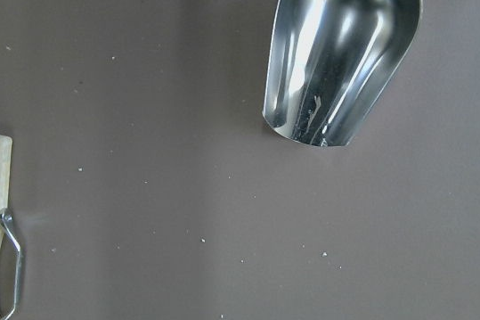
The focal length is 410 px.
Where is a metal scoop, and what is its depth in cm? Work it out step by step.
Location: (349, 5)
Opposite edges: (274, 20), (399, 62)
Size in the image = sqrt((399 - 274)^2 + (62 - 20)^2) = 132 px
Physical size ≈ 9.4 cm
Distance from the camera = focal length * physical size / size in the image = 410 * 9.4 / 132 = 29.2 cm
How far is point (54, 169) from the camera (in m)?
0.342
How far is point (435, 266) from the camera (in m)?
0.345
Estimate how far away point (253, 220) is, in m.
0.343
